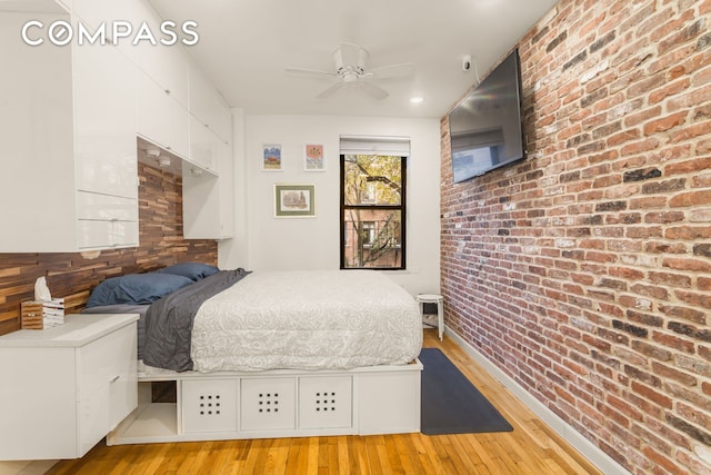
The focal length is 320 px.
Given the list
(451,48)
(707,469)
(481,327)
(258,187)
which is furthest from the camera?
(258,187)

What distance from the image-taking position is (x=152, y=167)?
108 inches

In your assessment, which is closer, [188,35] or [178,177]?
[188,35]

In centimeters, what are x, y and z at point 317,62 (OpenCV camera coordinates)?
(-32, -147, 273)

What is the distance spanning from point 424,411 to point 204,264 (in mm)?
2479

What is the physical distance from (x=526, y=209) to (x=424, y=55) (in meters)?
1.48

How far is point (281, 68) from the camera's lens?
2.84m

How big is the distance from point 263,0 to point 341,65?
75 cm

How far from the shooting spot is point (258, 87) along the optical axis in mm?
3219

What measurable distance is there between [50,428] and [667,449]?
2.63 meters

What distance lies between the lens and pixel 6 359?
1.36 metres

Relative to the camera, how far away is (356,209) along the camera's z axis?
4.36 metres

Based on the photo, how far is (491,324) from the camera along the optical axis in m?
2.88

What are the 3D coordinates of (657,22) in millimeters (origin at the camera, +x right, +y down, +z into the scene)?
(1323, -940, 1420)

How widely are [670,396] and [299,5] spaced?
2799 mm

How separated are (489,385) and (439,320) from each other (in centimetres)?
116

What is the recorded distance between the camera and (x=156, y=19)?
2125 mm

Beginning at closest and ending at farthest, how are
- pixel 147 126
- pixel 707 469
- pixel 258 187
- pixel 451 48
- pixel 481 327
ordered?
pixel 707 469, pixel 147 126, pixel 451 48, pixel 481 327, pixel 258 187

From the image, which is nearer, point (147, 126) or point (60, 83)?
point (60, 83)

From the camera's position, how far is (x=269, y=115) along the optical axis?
13.1 ft

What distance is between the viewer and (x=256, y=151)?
4.00 m

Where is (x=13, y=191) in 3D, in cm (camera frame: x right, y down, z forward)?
(-149, -20, 142)

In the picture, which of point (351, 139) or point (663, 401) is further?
point (351, 139)
